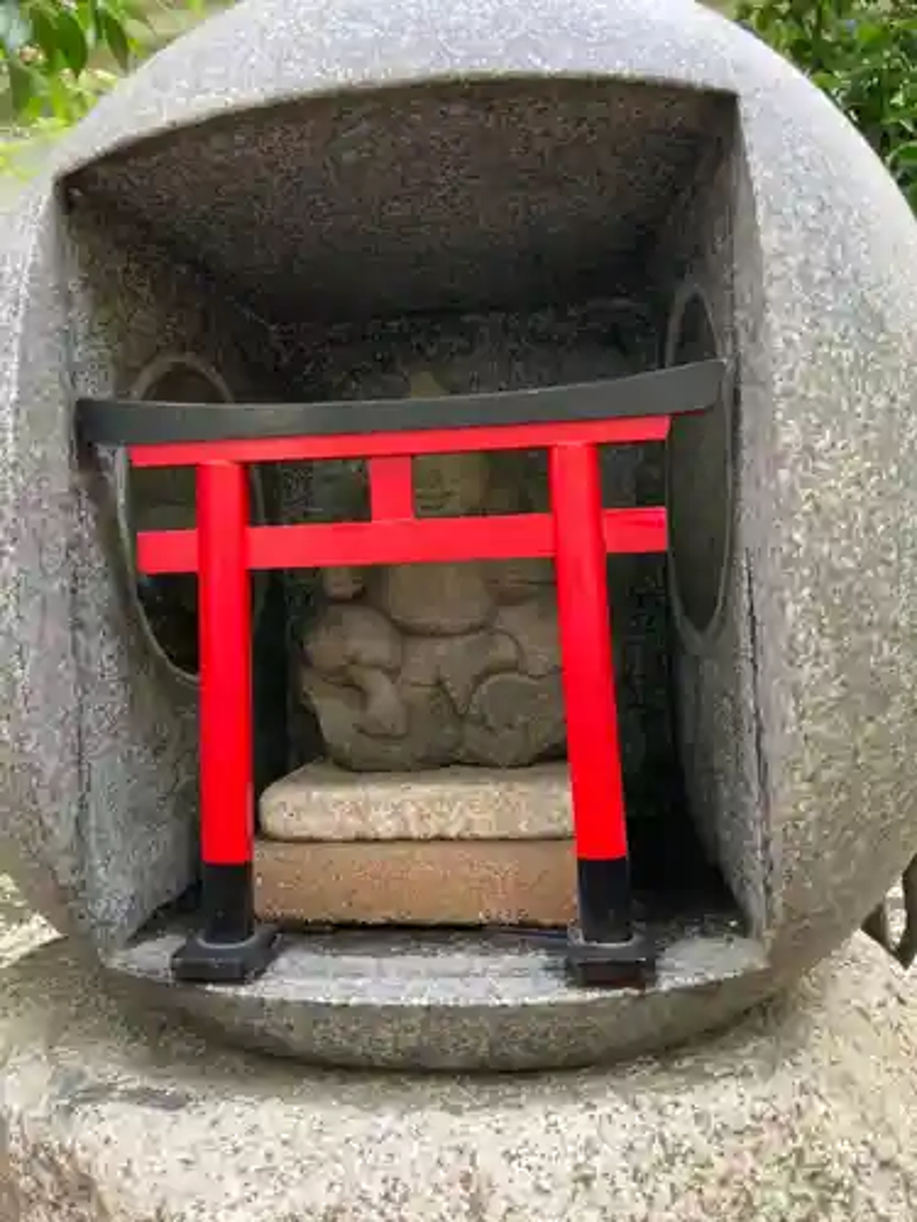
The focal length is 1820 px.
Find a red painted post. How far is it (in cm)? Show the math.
Pixel: (590, 695)
Edges: (570, 446), (610, 939)
Size in pixels = √((610 - 570)² + (939 - 446)²) = 495 px
Actual size ≈ 27.1 cm
Depth = focal length · actual size / size in pixels = 1820 · 27.1 / 495 = 99.6 cm
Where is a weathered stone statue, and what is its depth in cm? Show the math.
Pixel: (441, 646)
Edges: (412, 768), (441, 392)
Size in pixels = √((441 - 412)² + (768 - 392)²) = 377 px
Actual size ≈ 25.6 cm
Depth = focal length · actual size / size in pixels = 1820 · 25.6 / 377 = 123.6 cm
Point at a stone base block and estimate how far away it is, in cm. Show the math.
Pixel: (416, 883)
Edges: (257, 883), (575, 883)
Size in pixels = 575 - 257 = 318 px
Actual size ≈ 19.4 cm
Depth = focal length · actual size / size in pixels = 1820 · 19.4 / 318 = 111.0 cm
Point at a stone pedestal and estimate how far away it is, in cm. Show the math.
Pixel: (419, 846)
Edges: (257, 849), (570, 846)
Size in pixels = √((570 - 257)² + (849 - 846)²) = 313 px
Actual size ≈ 19.1 cm
Depth = focal length · actual size / size in pixels = 1820 · 19.1 / 313 = 111.1 cm
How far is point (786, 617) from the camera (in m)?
0.91
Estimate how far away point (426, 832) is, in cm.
110.7
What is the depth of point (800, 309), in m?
0.92
